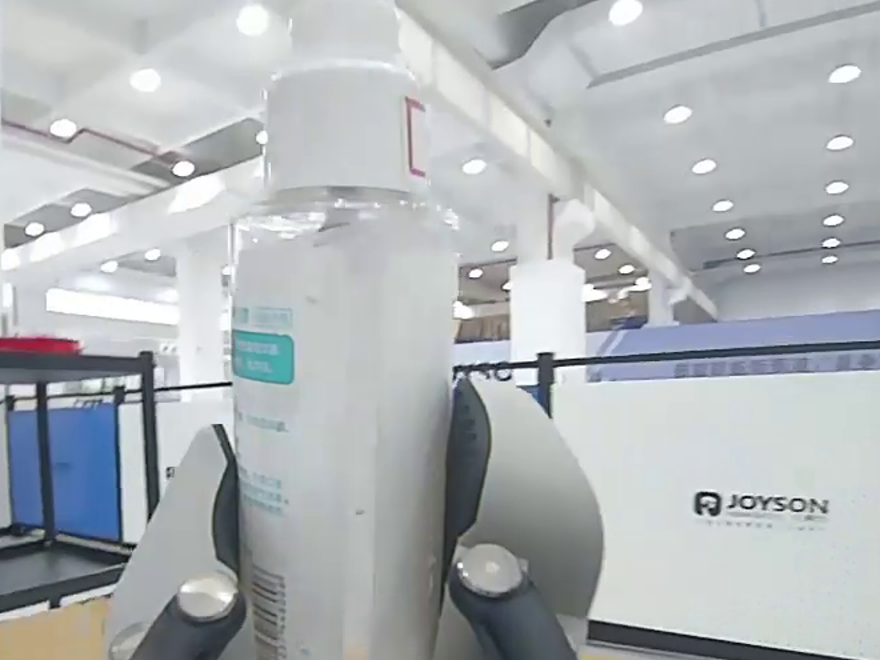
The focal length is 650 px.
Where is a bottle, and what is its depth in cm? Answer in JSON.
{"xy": [350, 258], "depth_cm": 9.3}
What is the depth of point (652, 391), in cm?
234.6
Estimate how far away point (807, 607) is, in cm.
209.9
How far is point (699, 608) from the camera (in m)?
2.294
